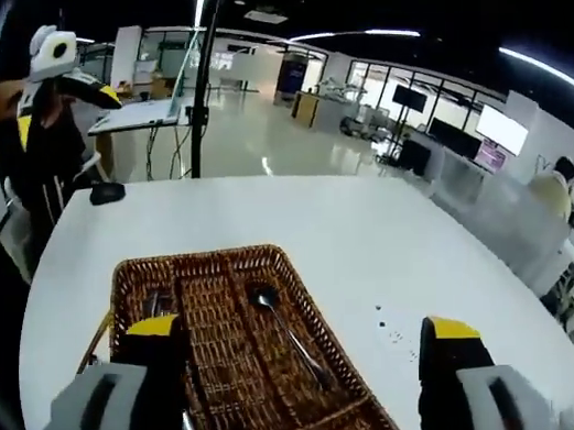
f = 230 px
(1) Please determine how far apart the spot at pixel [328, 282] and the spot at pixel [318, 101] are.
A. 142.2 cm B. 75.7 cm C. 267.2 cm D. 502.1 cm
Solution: D. 502.1 cm
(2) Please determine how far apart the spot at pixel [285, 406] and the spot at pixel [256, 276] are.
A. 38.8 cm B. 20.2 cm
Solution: B. 20.2 cm
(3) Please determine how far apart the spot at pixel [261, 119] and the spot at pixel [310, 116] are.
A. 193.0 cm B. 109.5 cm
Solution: B. 109.5 cm
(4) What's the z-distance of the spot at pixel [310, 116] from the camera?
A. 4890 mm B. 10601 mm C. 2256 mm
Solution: A. 4890 mm
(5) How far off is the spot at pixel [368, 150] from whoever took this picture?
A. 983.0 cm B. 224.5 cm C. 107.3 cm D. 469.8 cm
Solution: D. 469.8 cm
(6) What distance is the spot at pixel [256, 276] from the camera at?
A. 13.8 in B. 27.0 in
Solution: A. 13.8 in
